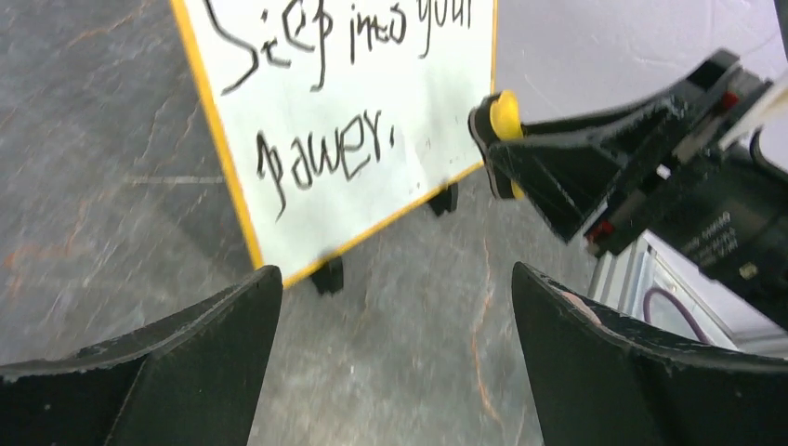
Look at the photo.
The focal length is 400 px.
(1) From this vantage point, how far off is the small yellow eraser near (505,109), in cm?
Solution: That's 26 cm.
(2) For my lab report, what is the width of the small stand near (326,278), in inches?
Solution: Best guess: 1 in.
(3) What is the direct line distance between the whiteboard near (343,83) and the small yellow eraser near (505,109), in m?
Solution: About 0.11 m.
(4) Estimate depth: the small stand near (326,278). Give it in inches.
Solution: Its depth is about 12 in.
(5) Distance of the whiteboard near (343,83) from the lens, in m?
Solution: About 0.27 m.
